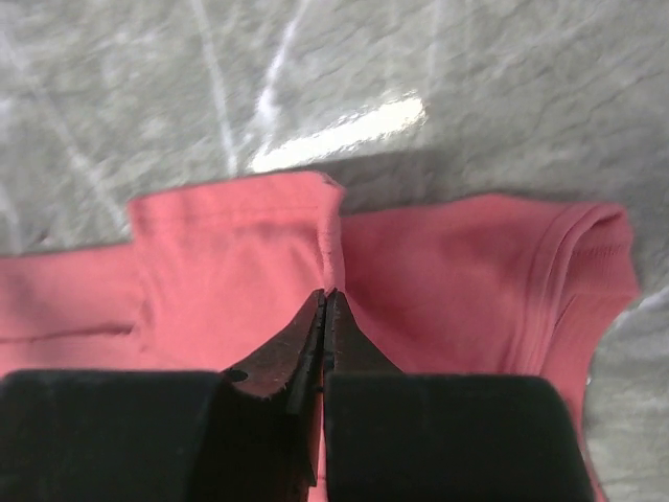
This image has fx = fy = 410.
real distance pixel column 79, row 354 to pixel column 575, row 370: 344 millimetres.
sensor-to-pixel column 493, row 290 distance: 168 millimetres.
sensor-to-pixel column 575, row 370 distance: 171 millimetres.
